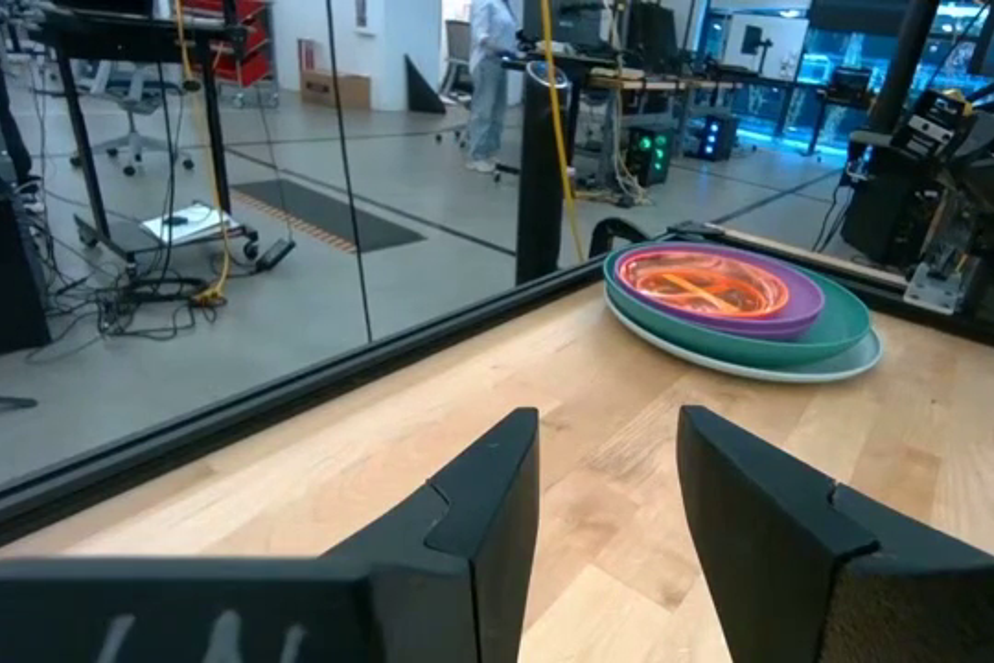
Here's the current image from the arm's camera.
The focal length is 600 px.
In this image, is the purple plate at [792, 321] less than 100 cm from the tips of the fingers? Write 1 for yes and 0 for no. -> 1
